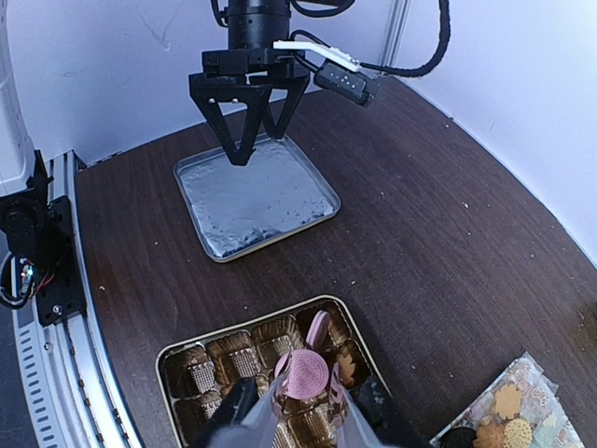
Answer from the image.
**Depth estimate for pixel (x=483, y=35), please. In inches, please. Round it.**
18 inches

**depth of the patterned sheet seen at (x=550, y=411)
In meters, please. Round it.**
0.25 meters

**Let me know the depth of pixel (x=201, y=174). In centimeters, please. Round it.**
44 centimeters

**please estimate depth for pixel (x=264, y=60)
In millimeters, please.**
221 millimeters

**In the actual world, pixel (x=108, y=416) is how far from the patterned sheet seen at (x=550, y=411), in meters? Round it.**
0.50 meters

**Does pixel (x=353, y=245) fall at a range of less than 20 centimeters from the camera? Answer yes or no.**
no

